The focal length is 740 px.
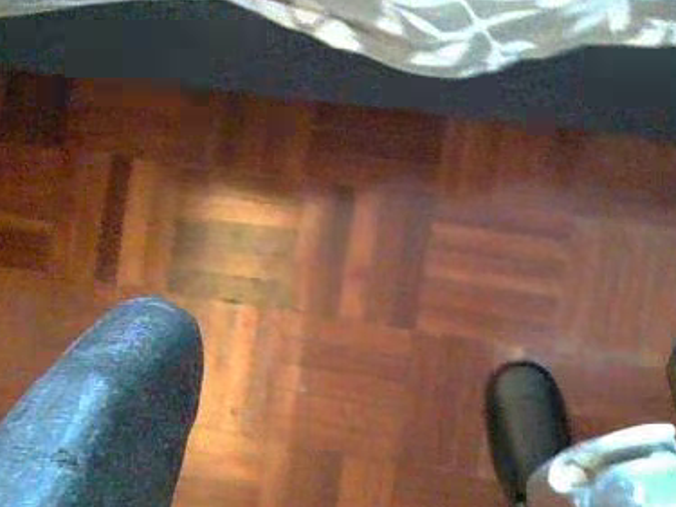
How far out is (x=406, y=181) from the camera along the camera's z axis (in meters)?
0.694

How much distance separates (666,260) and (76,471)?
66.6 centimetres

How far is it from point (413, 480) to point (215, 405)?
213 mm

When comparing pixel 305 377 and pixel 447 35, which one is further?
pixel 305 377

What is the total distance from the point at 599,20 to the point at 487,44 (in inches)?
2.24

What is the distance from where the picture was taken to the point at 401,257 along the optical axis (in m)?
0.693

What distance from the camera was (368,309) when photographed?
697mm

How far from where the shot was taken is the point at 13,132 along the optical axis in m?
0.791

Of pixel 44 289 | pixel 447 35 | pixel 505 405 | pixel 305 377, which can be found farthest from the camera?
pixel 44 289

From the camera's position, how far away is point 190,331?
0.097 metres

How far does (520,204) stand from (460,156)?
0.073m

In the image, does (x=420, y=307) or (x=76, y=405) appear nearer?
(x=76, y=405)

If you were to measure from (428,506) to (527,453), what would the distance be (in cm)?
11.6

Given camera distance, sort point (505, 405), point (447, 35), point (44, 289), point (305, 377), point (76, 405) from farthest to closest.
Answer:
point (44, 289), point (305, 377), point (505, 405), point (447, 35), point (76, 405)

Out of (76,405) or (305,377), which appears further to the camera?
(305,377)

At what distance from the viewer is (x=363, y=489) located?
68.0cm

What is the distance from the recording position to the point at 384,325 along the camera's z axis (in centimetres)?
69.1

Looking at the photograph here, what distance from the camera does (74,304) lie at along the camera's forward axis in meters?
0.763

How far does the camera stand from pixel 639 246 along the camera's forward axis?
0.649 m

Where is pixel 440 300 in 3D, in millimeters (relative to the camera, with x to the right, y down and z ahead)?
(98, 46, 681)

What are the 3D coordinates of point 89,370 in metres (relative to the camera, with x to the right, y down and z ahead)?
(-0.026, 0.012, 0.076)

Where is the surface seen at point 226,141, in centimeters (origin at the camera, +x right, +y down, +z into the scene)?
(-11.2, -11.0, 73.7)

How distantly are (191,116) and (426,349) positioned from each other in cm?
33.2
